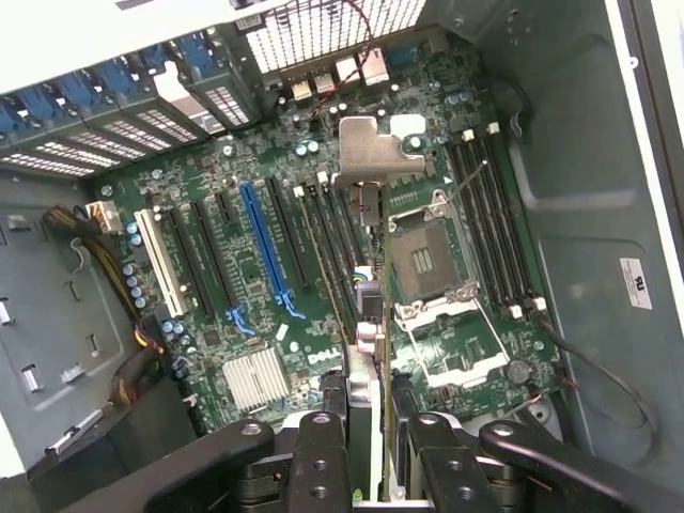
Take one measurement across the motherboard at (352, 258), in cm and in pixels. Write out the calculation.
True size ~ 30.4 cm
Endpoints: (158, 320), (519, 206)
Apparent size = sqrt((519 - 158)**2 + (320 - 206)**2) = 379 px
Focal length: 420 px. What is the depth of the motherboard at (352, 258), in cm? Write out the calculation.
Depth = focal length * true size / apparent size = 420 * 30.4 / 379 = 33.7 cm
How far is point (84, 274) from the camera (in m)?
0.296
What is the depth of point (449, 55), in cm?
32.7
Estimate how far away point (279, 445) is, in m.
0.109
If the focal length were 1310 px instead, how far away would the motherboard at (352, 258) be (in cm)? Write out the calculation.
Depth = focal length * true size / apparent size = 1310 * 30.4 / 379 = 105.1 cm
